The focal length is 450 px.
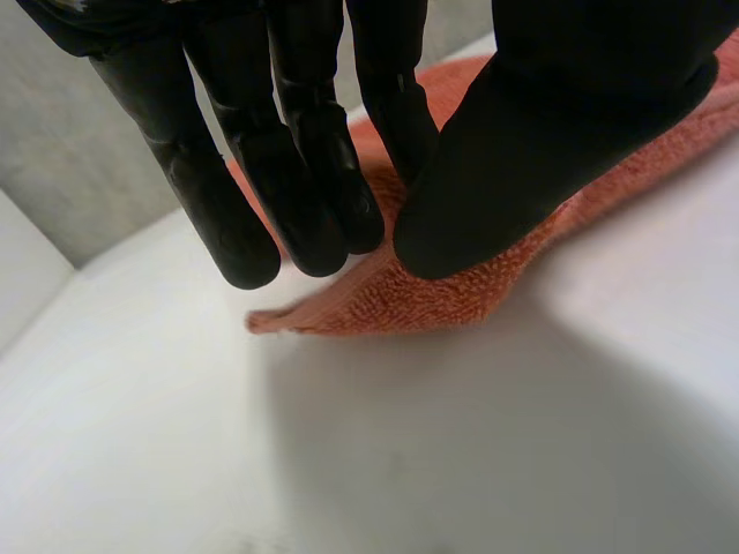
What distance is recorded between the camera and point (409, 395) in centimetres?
12.9

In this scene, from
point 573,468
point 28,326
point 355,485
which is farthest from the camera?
point 28,326

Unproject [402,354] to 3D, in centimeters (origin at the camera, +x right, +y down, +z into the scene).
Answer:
(1.0, 2.4, 14.4)

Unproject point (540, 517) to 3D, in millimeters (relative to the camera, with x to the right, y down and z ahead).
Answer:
(33, 46, 87)

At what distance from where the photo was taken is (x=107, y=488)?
16.5 centimetres

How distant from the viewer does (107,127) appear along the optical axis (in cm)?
56.0

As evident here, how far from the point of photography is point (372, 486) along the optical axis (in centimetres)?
11.0

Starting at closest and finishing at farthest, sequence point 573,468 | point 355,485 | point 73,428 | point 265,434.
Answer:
point 573,468, point 355,485, point 265,434, point 73,428

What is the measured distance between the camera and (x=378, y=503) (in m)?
0.11

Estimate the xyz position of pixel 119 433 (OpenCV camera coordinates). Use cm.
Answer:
(-10.9, 6.6, 19.5)

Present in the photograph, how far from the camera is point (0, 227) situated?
0.51 metres

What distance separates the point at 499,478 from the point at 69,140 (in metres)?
0.65

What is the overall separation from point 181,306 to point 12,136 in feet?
1.43

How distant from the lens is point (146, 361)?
247 millimetres

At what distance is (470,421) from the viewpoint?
0.11 meters

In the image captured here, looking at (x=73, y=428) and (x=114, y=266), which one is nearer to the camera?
(x=73, y=428)

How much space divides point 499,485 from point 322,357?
8.4 centimetres

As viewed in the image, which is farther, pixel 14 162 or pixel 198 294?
pixel 14 162

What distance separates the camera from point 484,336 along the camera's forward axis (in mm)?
135

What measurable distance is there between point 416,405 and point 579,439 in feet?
0.14

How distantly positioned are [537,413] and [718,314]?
49 mm

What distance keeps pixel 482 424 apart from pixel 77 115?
0.63 m

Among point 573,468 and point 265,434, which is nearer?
point 573,468
